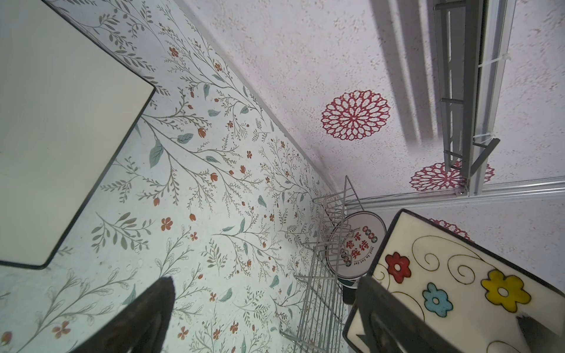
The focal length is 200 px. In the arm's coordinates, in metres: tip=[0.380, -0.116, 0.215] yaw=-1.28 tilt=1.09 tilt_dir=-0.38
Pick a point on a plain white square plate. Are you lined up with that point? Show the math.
Plain white square plate: at (61, 137)
Spot straight below the gripper: (118, 263)
Error right in the picture ≈ -0.071 m
Error up in the picture ≈ 0.117 m
Picture right, in the arm's axes = (cos(yaw), sin(yaw)) = (cos(-1.28), sin(-1.28)) = (0.287, -0.958)
Picture up, in the arm's axes = (-sin(yaw), cos(yaw)) = (0.958, 0.287)
Move = error right × picture right + error up × picture up = -0.071 × (0.287, -0.958) + 0.117 × (0.958, 0.287) = (0.092, 0.102) m
New position = tip + move = (0.380, -0.116) + (0.092, 0.102) = (0.472, -0.014) m
Distance to move = √(0.092² + 0.102²) = 0.137 m
Lined up (within 0.02 m)? 0.137 ≥ 0.02, so no
